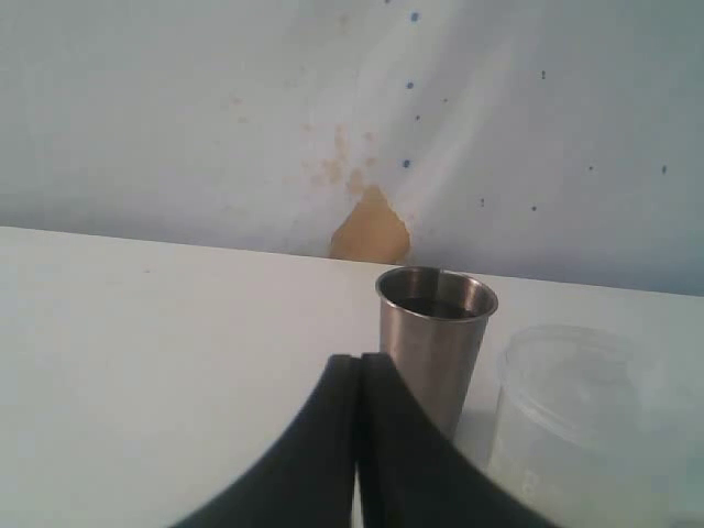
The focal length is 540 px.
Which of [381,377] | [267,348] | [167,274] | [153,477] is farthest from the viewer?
[167,274]

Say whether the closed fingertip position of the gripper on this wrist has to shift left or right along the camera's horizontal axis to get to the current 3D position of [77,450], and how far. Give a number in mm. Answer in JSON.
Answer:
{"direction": "left", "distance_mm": 190}

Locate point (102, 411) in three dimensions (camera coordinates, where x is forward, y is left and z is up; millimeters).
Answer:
(417, 189, -131)

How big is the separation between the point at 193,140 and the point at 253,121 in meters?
0.09

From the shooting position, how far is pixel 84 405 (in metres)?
0.42

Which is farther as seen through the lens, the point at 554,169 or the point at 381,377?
the point at 554,169

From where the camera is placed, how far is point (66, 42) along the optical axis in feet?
2.26

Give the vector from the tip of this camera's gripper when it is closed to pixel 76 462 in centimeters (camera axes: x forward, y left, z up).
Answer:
(24.9, 18.6, -11.8)

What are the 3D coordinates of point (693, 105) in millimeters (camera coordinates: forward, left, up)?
(667, -419, 165)

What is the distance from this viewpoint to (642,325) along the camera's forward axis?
623 mm

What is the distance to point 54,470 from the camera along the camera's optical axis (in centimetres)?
36.0

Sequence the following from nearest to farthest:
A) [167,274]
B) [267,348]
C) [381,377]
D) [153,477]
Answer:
[381,377] → [153,477] → [267,348] → [167,274]

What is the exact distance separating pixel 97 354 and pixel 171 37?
0.40 meters

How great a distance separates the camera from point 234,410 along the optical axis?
43.1 centimetres

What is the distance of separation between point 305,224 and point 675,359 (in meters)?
0.47

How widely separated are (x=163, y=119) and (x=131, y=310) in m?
0.28

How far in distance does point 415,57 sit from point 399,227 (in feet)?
0.73

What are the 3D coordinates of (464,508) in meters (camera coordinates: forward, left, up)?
(0.063, -0.013, -0.031)

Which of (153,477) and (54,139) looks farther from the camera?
(54,139)

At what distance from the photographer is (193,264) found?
0.69 m

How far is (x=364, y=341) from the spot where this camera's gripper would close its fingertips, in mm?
434

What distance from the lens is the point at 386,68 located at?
676 millimetres

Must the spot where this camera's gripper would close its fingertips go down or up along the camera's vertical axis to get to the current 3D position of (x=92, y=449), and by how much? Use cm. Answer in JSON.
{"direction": "down", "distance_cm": 11.4}

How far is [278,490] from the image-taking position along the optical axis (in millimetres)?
67

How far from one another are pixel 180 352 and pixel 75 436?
123 millimetres

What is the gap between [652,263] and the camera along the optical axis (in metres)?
0.75

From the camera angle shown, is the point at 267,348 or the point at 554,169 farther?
the point at 554,169
